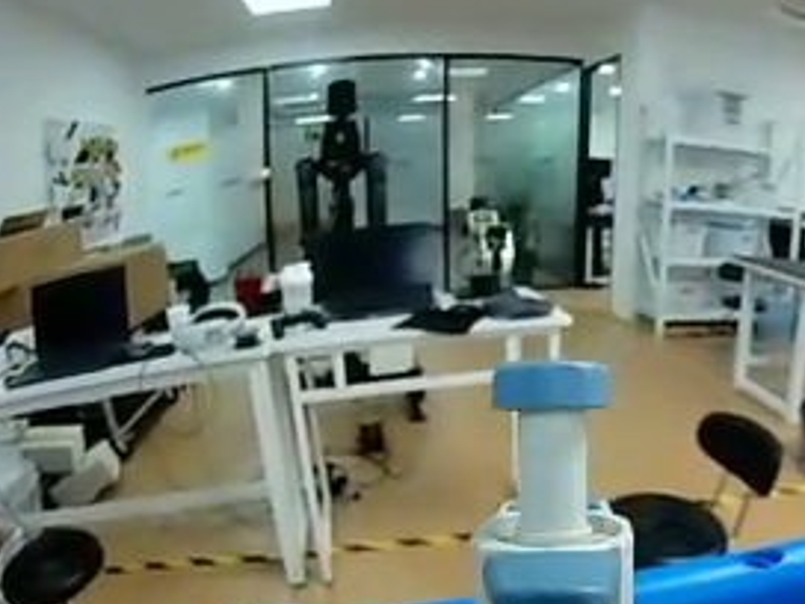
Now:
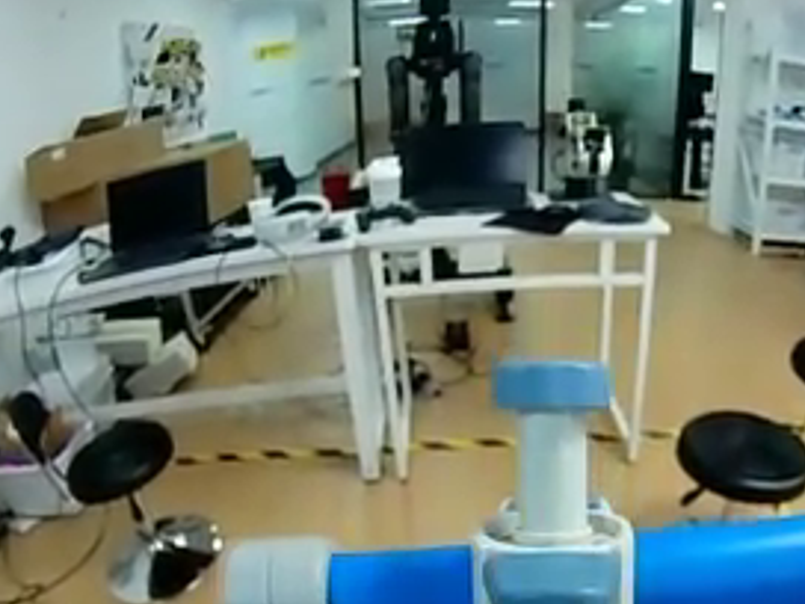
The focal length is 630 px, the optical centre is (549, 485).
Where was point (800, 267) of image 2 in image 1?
[703, 346]
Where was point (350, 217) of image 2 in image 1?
[265, 324]
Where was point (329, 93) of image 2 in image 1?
[240, 194]
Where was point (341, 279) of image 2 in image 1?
[258, 386]
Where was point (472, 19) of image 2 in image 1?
[377, 117]
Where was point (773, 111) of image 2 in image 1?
[670, 193]
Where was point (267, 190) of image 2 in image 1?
[183, 296]
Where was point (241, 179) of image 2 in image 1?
[158, 284]
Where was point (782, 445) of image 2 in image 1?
[695, 521]
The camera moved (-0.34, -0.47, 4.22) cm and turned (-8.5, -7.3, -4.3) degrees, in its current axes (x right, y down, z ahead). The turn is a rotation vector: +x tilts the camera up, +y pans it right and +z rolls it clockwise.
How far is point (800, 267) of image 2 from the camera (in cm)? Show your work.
In image 1: (703, 346)
Lens distortion: too large to triangulate
Depth ≈ 380.8 cm
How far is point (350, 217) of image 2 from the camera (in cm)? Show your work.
In image 1: (265, 324)
Lens distortion: too large to triangulate
Depth ≈ 150.9 cm
